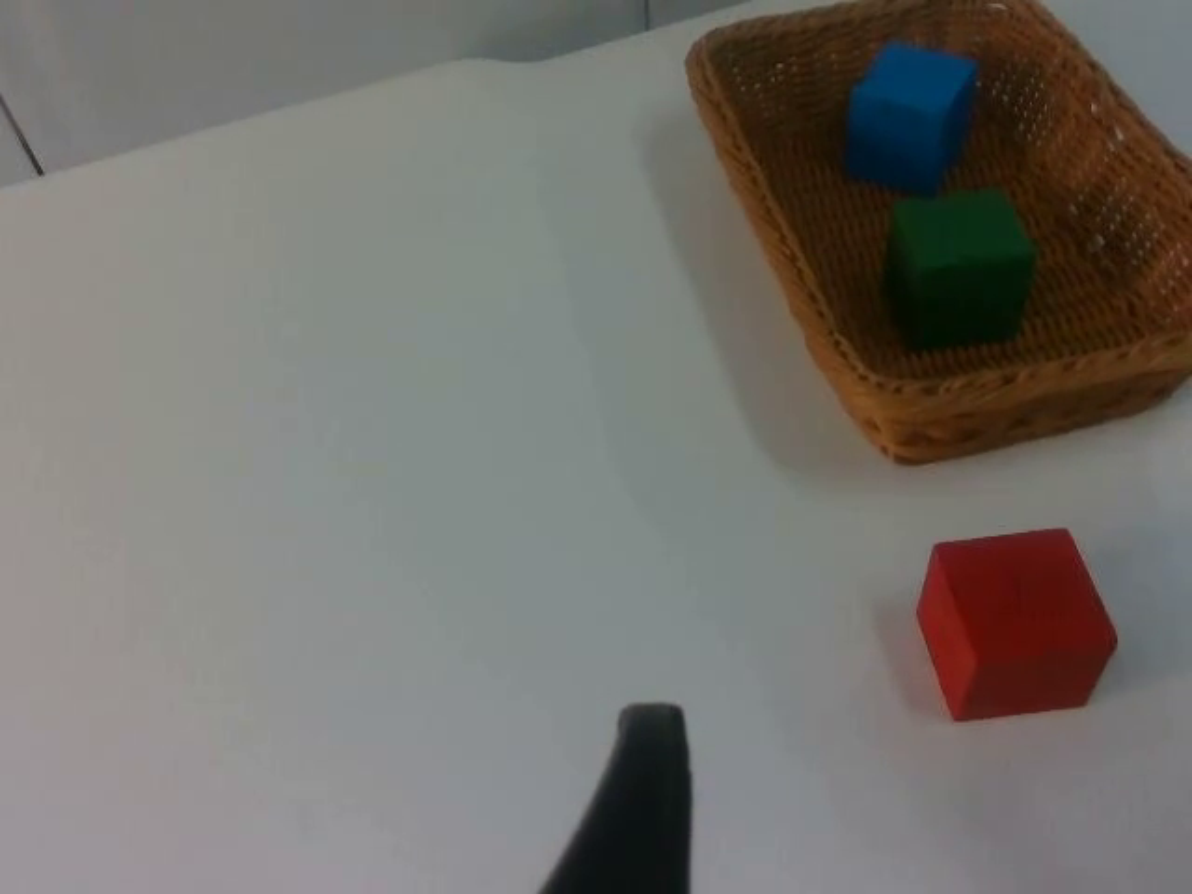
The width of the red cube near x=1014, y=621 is 2.7 inches.
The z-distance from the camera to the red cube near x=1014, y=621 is 15.6 inches.
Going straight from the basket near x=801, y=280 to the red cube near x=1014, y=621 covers 6.8 inches.
